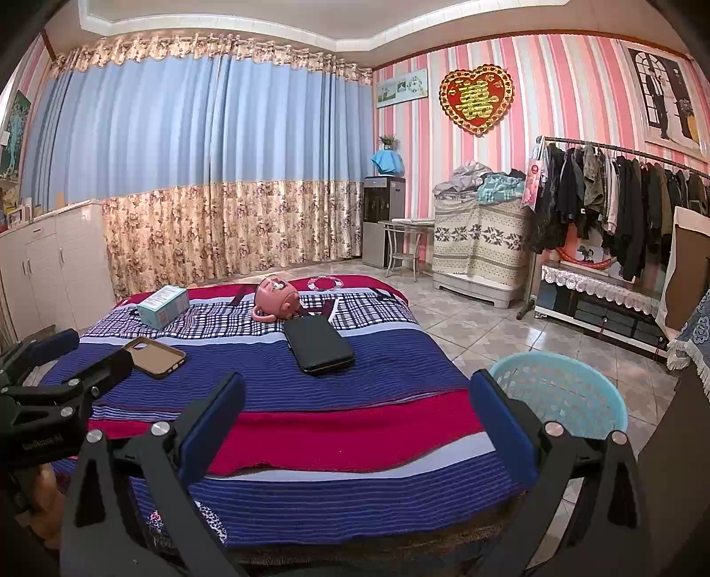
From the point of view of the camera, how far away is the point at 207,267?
228.2 centimetres

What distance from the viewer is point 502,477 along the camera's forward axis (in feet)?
0.620

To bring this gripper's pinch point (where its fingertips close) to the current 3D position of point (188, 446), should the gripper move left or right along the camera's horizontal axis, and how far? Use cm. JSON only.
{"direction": "left", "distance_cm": 5.1}

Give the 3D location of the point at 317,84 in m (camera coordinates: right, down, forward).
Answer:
(-0.432, -2.290, 2.378)

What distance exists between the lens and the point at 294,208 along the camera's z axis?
106.89 inches

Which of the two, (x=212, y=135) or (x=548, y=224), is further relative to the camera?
(x=212, y=135)

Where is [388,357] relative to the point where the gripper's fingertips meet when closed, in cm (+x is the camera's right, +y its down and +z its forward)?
(4.6, 6.1, 26.7)

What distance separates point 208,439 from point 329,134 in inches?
124.07

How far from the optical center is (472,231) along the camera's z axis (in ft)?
6.349

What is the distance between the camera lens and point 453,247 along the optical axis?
2.085m

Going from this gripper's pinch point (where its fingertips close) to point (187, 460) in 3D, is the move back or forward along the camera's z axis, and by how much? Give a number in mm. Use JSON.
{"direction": "back", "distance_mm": 72}

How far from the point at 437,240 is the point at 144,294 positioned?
82.65 inches

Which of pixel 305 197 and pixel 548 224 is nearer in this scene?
pixel 548 224

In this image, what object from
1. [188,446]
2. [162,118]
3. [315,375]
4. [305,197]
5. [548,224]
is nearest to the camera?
[188,446]

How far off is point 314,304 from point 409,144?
279.4 cm

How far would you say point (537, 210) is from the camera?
1.479 m

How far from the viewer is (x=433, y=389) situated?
32.9 cm

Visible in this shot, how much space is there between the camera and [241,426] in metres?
0.253

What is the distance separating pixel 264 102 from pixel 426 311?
96.80 inches

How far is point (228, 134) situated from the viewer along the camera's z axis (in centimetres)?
203.0

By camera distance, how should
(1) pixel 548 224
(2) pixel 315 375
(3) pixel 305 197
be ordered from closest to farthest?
(2) pixel 315 375, (1) pixel 548 224, (3) pixel 305 197

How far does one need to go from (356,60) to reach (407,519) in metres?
3.813

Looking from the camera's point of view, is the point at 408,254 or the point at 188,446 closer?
the point at 188,446

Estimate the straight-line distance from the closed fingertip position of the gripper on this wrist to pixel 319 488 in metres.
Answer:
0.154

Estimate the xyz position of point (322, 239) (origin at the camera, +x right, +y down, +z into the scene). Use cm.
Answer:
(-37.1, -58.4, 301.5)

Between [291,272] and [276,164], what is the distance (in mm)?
1125

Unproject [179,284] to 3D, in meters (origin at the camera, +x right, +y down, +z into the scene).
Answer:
(-1.622, -0.068, 2.147)
